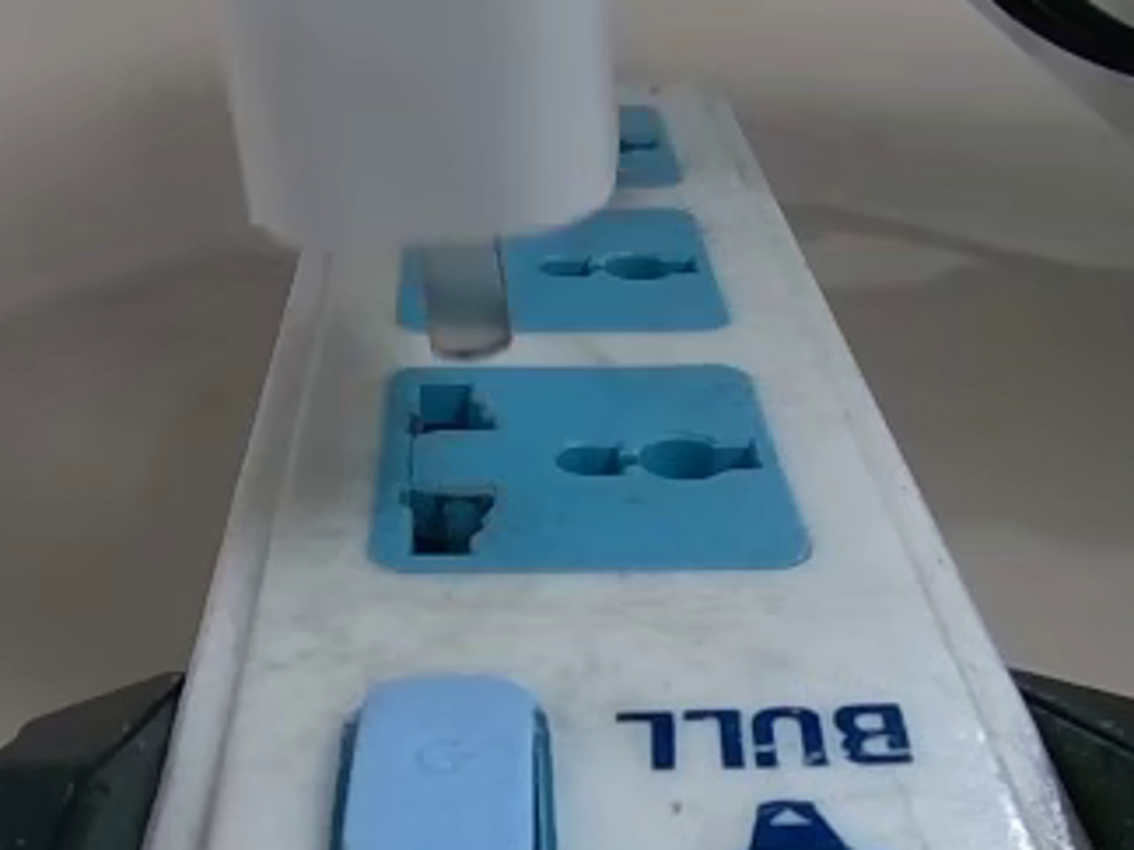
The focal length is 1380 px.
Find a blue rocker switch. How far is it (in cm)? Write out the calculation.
Pixel: (442, 809)
Edges: (334, 808), (551, 808)
Apparent span = 551 − 334 = 217 px
Real span ≈ 1.2 cm
Distance = focal length × real span / apparent span = 1380 × 1.2 / 217 = 7.6 cm
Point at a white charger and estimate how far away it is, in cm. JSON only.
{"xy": [397, 5], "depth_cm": 7.3}
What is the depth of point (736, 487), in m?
0.111
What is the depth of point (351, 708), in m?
0.089
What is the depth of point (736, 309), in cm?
14.3
